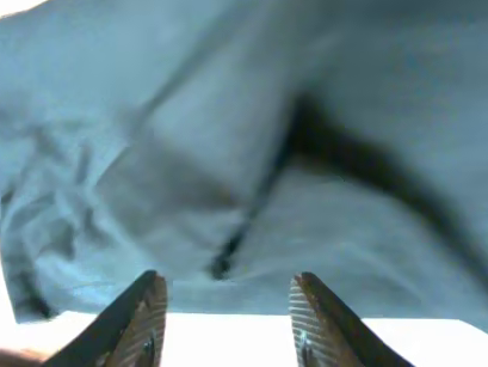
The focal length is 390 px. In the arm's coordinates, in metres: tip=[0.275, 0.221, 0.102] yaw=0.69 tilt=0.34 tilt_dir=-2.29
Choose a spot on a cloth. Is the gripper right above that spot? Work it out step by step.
Cloth: at (326, 116)
Spot straight below the gripper: (301, 129)
Gap right in the picture ≈ 0.011 m
Gap up in the picture ≈ 0.007 m
Picture right, in the arm's axes = (cos(yaw), sin(yaw)) = (cos(0.69), sin(0.69)) = (0.771, 0.637)
Picture up, in the arm's axes = (-sin(yaw), cos(yaw)) = (-0.637, 0.771)
Move = gap right * picture right + gap up * picture up = 0.011 * (0.771, 0.637) + 0.007 * (-0.637, 0.771) = (0.004, 0.012) m
Target = tip + move = (0.275, 0.221) + (0.004, 0.012) = (0.279, 0.233) m
Length of the move = sqrt(0.004^2 + 0.012^2) = 0.013 m
Lined up (within 0.02 m)? 0.013 < 0.02, so yes
